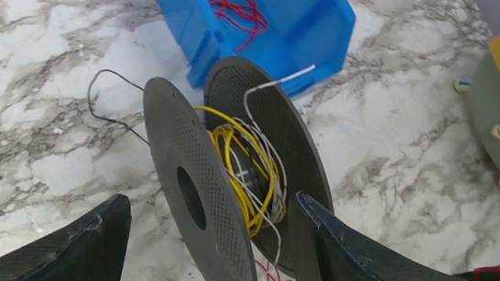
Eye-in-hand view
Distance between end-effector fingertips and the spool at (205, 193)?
5 inches
